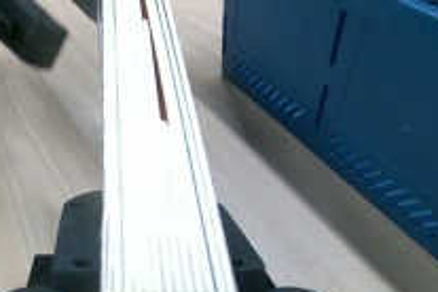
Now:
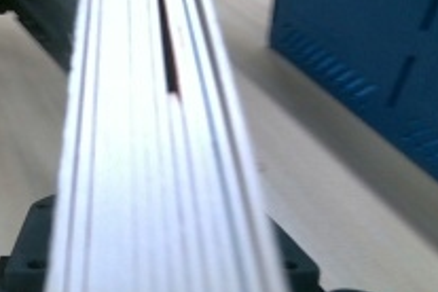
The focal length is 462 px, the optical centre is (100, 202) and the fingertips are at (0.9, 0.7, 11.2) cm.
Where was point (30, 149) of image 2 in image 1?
[14, 169]
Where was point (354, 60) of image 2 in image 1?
[287, 88]
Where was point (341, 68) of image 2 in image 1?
[279, 95]
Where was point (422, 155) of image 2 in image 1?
[344, 167]
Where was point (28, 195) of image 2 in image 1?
[13, 212]
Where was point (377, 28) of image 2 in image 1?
[300, 62]
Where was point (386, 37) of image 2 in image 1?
[307, 69]
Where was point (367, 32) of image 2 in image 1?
[293, 65]
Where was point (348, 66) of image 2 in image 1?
[283, 93]
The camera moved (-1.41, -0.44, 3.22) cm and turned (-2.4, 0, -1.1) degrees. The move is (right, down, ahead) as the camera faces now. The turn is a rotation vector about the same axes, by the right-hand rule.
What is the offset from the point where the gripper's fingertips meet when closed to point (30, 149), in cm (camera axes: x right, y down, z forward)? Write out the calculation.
Match in image 1: (14, 169)
Lens distortion: small
Without the rotation = (14, 169) rotated by (2.4, 0, 1.1) degrees = (14, 148)
Shift in x = 14 - 30 = -16 px
Pixels from centre = 14 - 100 = -86 px
Depth = (focal length * move right - pixels from centre * move ahead) / shift = (462 * (-1.41) - (-86) * 3.22) / (-16) = (-651.42 - (-276.92)) / (-16) = -374.5 / (-16) = 23.4 cm
Right of the camera = (x - centre x) * depth / focal length = (30 - 100) * 23.4 / 462 = -3.5 cm
Down from the camera = (y - centre y) * depth / focal length = (149 - 202) * 23.4 / 462 = -2.7 cm
Offset = (right, down, depth) - fingertips = (-3.5, -2.7, 23.4) - (0.9, 0.7, 11.2) = (-4.4, -3.4, 12.2) cm
Would the fingertips close on that exact spot? no
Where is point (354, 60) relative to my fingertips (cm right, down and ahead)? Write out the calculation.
Match in image 1: (287, 88)
Lens distortion: small
Without the rotation = (287, 88) rotated by (2.4, 0, 1.1) degrees = (291, 71)
Shift in x = 291 - 354 = -63 px
Pixels from centre = 291 - 100 = 191 px
Depth = (focal length * move right - pixels from centre * move ahead) / shift = (462 * (-1.41) - 191 * 3.22) / (-63) = (-651.42 - 615.02) / (-63) = -1266.44 / (-63) = 20.1 cm
Right of the camera = (x - centre x) * depth / focal length = (354 - 100) * 20.1 / 462 = 11.1 cm
Down from the camera = (y - centre y) * depth / focal length = (60 - 202) * 20.1 / 462 = -6.2 cm
Offset = (right, down, depth) - fingertips = (11.1, -6.2, 20.1) - (0.9, 0.7, 11.2) = (10.2, -6.9, 8.9) cm
Would the fingertips close on that exact spot? no
